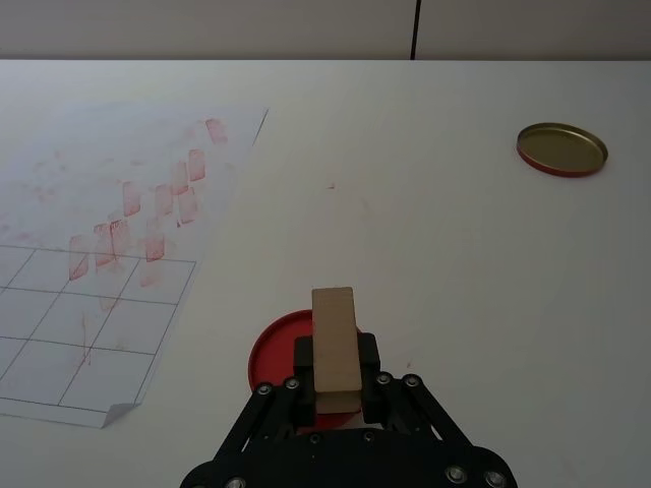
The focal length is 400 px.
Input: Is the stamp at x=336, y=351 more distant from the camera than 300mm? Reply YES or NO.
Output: NO
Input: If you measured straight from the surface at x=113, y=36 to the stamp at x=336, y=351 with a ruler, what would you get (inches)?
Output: 17.7in
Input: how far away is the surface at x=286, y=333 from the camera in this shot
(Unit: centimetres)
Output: 22.0cm
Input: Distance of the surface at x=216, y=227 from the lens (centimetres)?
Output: 28.2cm
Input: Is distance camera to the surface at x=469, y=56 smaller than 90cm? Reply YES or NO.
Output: YES
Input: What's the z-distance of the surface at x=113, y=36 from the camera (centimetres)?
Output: 43.2cm
